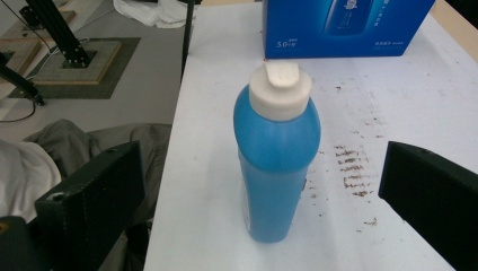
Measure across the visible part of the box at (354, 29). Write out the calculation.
True size ≈ 24.8 cm
Opposite edges: (263, 29), (416, 29)
Size in the image = 416 - 263 = 153 px
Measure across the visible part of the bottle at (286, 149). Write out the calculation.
True size ≈ 4.5 cm
Opposite edges: (239, 155), (318, 146)
Size in the image = √((318 - 239)² + (155 - 146)²) = 80 px
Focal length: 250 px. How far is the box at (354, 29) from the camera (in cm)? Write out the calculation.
Depth = focal length × true size / size in the image = 250 × 24.8 / 153 = 40.5 cm
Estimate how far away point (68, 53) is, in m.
1.471
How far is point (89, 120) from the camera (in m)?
1.287
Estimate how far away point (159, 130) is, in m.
0.474
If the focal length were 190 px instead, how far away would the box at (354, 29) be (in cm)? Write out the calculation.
Depth = focal length × true size / size in the image = 190 × 24.8 / 153 = 30.8 cm
